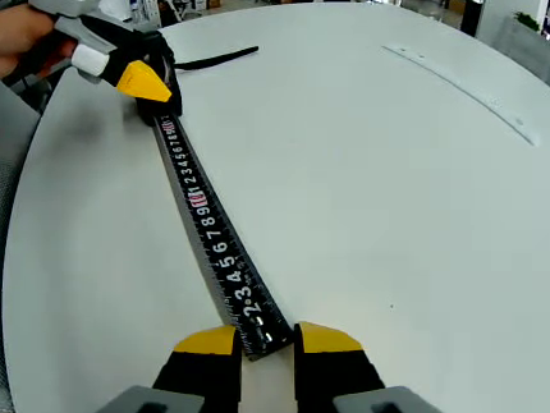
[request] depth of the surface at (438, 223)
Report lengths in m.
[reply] 0.162 m
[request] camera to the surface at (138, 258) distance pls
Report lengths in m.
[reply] 0.151 m
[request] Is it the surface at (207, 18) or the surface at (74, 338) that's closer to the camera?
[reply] The surface at (74, 338)
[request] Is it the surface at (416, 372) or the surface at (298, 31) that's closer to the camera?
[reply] The surface at (416, 372)
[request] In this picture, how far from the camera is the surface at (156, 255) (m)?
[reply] 0.153 m
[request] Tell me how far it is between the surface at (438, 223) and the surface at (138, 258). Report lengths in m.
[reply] 0.198 m
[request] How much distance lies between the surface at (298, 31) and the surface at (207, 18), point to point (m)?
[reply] 0.288 m
